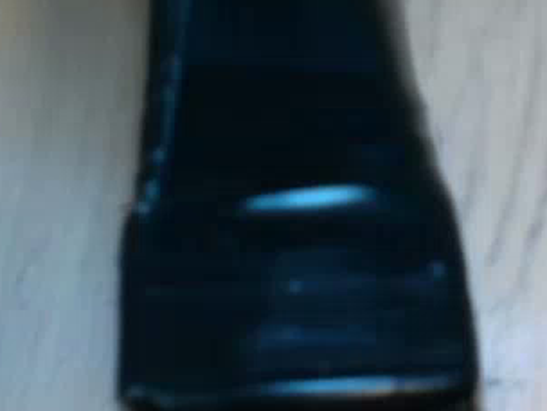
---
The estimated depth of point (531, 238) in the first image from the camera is two hundred twenty-nine millimetres.
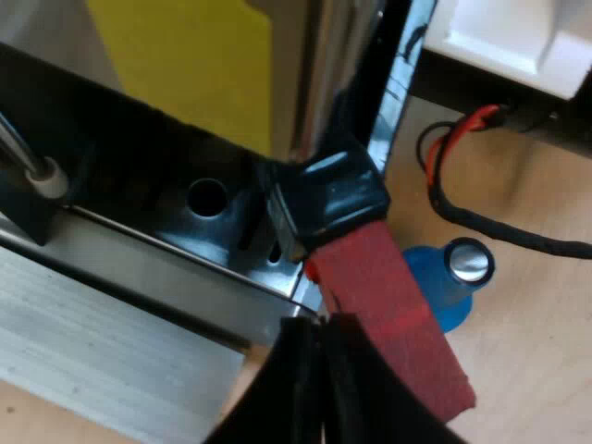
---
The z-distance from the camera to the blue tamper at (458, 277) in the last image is two hundred fifty-four millimetres.
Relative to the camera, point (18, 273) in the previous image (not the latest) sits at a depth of two hundred twenty-five millimetres.
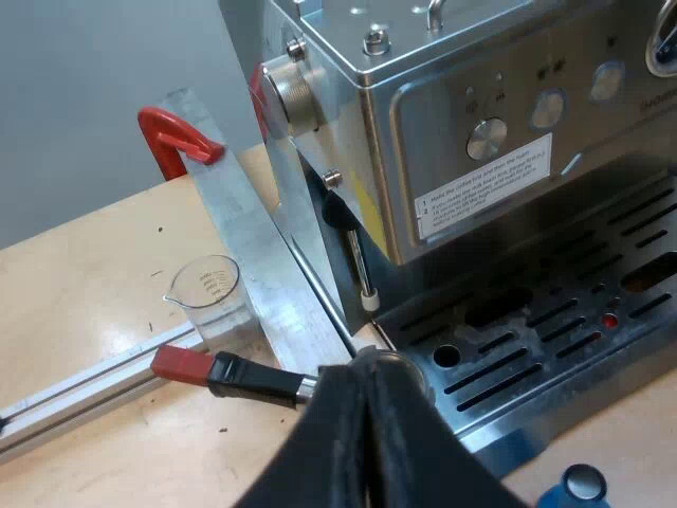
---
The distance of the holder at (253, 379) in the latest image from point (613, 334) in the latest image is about two hundred fifty millimetres.
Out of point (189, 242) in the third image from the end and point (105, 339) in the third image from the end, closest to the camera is point (189, 242) in the third image from the end.
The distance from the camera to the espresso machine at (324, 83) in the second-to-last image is seventy-nine millimetres.
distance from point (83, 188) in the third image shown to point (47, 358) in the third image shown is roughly four hundred seventy millimetres
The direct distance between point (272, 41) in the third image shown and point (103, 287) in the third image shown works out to four hundred thirteen millimetres.
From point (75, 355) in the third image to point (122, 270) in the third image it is one hundred five millimetres.
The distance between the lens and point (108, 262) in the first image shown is two hundred twenty-six millimetres.
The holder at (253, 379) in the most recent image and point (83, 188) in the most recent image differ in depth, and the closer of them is the holder at (253, 379) in the most recent image.
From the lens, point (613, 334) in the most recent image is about four hundred forty-four millimetres away.
